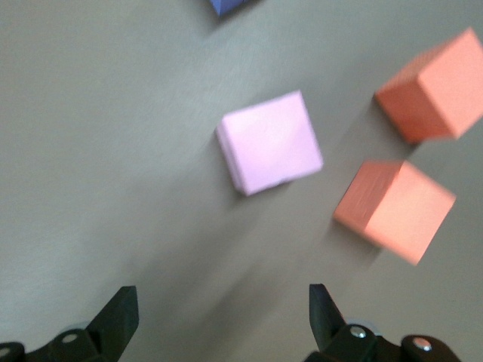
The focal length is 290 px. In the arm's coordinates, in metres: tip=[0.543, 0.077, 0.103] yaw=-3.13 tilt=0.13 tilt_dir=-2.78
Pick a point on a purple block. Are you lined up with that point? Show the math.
Purple block: at (267, 139)
Where the gripper would land: (215, 237)
Offset right in the picture ≈ 0.038 m
Offset up in the picture ≈ 0.088 m
Picture right, in the arm's axes = (cos(yaw), sin(yaw)) = (cos(-3.13), sin(-3.13)) = (-1.000, -0.012)
Picture up, in the arm's axes = (-sin(yaw), cos(yaw)) = (0.012, -1.000)
Move = offset right × picture right + offset up × picture up = 0.038 × (-1.000, -0.012) + 0.088 × (0.012, -1.000) = (-0.037, -0.088) m
Target = tip + move = (0.543, 0.077) + (-0.037, -0.088) = (0.506, -0.011) m
Length of the move = √((-0.037)² + (-0.088)²) = 0.095 m
Lined up (within 0.02 m)? 0.095 ≥ 0.02, so no
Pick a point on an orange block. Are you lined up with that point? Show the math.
Orange block: at (391, 204)
Where the gripper would land: (215, 237)
Offset right in the picture ≈ 0.142 m
Offset up in the picture ≈ 0.034 m
Picture right, in the arm's axes = (cos(yaw), sin(yaw)) = (cos(-3.13), sin(-3.13)) = (-1.000, -0.012)
Picture up, in the arm's axes = (-sin(yaw), cos(yaw)) = (0.012, -1.000)
Move = offset right × picture right + offset up × picture up = 0.142 × (-1.000, -0.012) + 0.034 × (0.012, -1.000) = (-0.142, -0.036) m
Target = tip + move = (0.543, 0.077) + (-0.142, -0.036) = (0.401, 0.041) m
Length of the move = √((-0.142)² + (-0.036)²) = 0.146 m
Lined up (within 0.02 m)? 0.146 ≥ 0.02, so no
